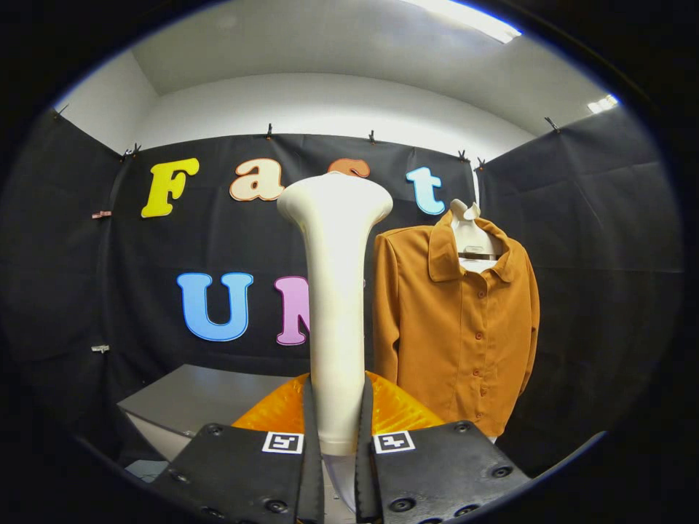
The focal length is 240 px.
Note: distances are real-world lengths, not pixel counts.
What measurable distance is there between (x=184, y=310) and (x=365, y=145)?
1196mm

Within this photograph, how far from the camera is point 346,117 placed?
1.090 meters

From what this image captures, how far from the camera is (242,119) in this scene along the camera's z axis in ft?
3.138

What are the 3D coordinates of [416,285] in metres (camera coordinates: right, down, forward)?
(0.125, 0.050, 0.431)

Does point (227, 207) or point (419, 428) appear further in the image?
point (227, 207)

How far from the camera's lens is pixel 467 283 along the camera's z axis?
1.437ft

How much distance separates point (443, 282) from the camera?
438mm

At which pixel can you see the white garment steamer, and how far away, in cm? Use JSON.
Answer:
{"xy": [336, 291], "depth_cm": 12.0}

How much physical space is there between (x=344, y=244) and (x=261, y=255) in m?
0.833

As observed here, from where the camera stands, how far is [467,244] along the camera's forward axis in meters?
0.472

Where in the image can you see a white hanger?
[470,233]

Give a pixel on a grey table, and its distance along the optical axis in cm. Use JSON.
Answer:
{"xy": [196, 400], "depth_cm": 33.7}

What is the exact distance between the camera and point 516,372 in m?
0.412

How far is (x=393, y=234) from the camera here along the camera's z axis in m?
0.469

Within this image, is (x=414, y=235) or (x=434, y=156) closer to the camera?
(x=414, y=235)

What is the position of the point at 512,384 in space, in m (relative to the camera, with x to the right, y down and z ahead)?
(0.405, 0.334, 0.403)

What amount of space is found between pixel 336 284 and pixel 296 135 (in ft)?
3.771

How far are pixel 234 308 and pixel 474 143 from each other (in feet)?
5.910

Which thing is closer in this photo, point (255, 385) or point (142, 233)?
point (255, 385)

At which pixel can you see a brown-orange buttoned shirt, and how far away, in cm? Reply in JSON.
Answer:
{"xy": [460, 327], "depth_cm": 42.3}

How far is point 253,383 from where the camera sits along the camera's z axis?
18.51 inches
